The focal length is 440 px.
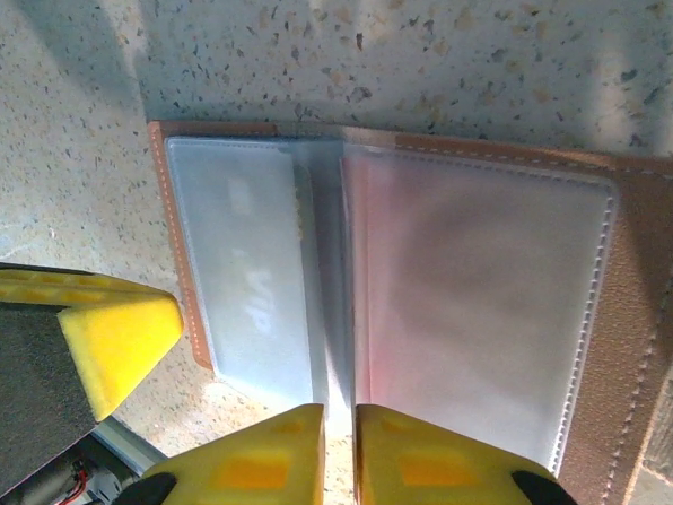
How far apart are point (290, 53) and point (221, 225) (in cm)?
5.4

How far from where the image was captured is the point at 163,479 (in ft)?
0.20

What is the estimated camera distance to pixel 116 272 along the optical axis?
0.744 ft

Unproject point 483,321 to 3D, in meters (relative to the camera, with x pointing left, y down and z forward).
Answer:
(-0.031, 0.015, 0.093)

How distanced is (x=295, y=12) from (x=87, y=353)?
106mm

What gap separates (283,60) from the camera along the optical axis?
4.74 inches

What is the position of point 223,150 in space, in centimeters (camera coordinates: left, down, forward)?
(3.2, -2.9, 12.5)

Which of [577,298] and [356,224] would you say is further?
[356,224]

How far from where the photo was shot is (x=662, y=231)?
0.07m

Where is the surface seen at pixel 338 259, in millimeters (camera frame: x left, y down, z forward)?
(0, 2, 117)

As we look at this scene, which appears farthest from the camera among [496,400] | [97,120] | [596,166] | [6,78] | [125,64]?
[6,78]

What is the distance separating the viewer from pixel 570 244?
0.253ft

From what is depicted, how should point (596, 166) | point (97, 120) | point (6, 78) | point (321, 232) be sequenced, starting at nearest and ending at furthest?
point (596, 166)
point (321, 232)
point (97, 120)
point (6, 78)

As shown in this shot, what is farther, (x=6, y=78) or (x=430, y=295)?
(x=6, y=78)

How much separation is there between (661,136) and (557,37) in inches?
1.02

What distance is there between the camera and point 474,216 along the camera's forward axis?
0.09 metres

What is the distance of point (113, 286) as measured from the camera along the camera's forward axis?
14.8 centimetres

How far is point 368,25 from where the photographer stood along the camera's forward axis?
10.3 centimetres

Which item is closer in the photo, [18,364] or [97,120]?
[18,364]

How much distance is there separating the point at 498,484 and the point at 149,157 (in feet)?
0.54

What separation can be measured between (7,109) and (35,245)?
8.9cm

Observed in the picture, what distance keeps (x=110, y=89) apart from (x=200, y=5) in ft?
0.21

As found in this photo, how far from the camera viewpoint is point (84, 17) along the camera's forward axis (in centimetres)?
16.6
